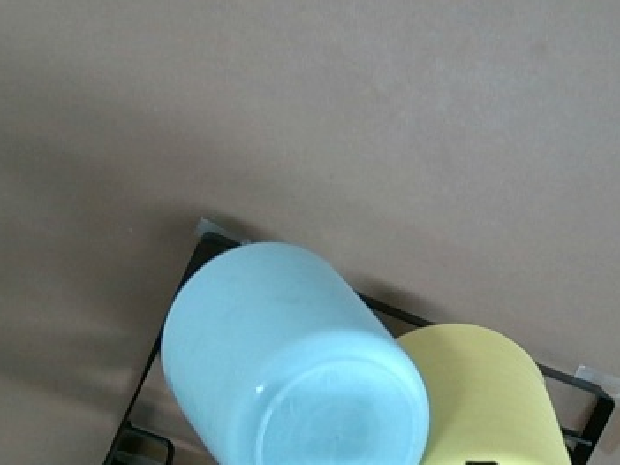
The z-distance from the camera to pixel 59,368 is 0.340 meters.
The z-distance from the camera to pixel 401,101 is 0.326 meters.
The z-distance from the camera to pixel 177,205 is 0.328 meters.
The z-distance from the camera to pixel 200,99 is 0.318 meters.
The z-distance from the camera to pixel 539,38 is 0.325 meters.
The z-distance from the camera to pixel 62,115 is 0.315 meters.
